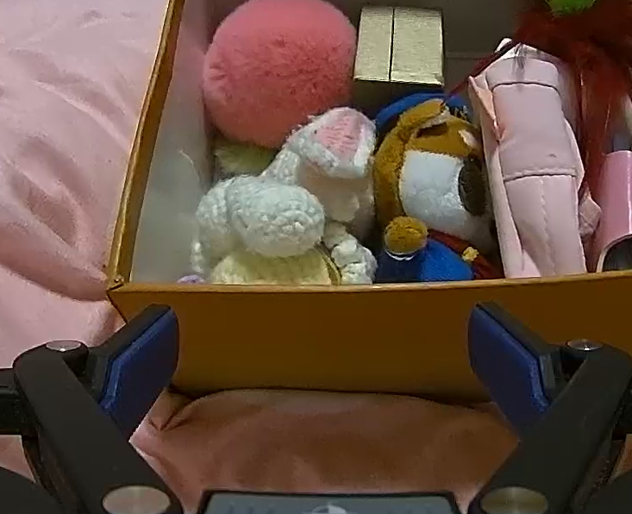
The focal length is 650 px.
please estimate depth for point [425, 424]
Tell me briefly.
Point [425, 424] lies at roughly 24.1 cm from the camera.
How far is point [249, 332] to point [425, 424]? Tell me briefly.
Going straight from point [249, 332] to point [425, 424] covers 8.6 cm.
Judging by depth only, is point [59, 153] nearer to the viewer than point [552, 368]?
nope
